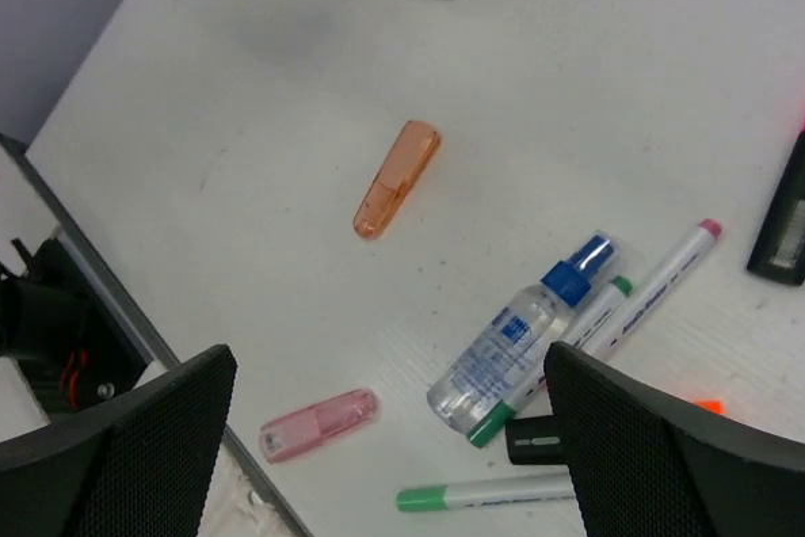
[request] Give the distance from the end effector fingertips to the pink-and-black highlighter at column 785, row 248.
a) 35 cm
b) 21 cm
[reply] b
[request] how far forward along the gripper's pointing direction is the green marker at column 587, row 323 relative to the finger tips
a) 2 cm
b) 8 cm
c) 3 cm
d) 5 cm
[reply] b
[request] How far left or right of the fingertips is the pink highlighter at column 300, row 431?
a) 6 cm right
b) 6 cm left
[reply] b
[request] The green marker at column 587, row 323 - right of the hand or not?
a) Yes
b) No
[reply] a
[request] From the camera, how far is the pink highlighter at column 300, row 431?
a) 66 cm
b) 34 cm
[reply] b
